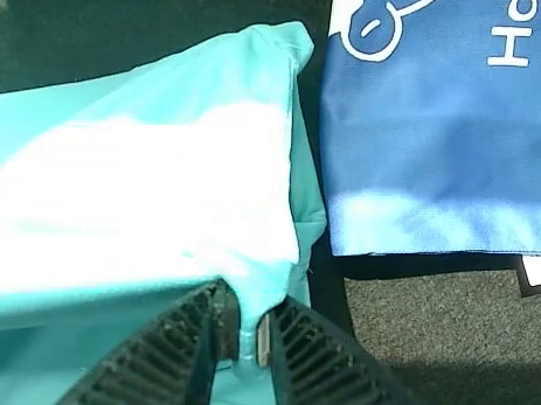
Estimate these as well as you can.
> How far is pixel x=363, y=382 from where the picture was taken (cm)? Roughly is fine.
Somewhere near 10 cm.
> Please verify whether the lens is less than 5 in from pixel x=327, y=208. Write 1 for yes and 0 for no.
0
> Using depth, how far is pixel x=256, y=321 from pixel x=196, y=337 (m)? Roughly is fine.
About 0.02 m.
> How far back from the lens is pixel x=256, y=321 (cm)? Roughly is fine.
It's 13 cm away.
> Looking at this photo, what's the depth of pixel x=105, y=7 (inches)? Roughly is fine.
Approximately 10 in.
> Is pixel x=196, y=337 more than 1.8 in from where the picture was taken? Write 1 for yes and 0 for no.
1
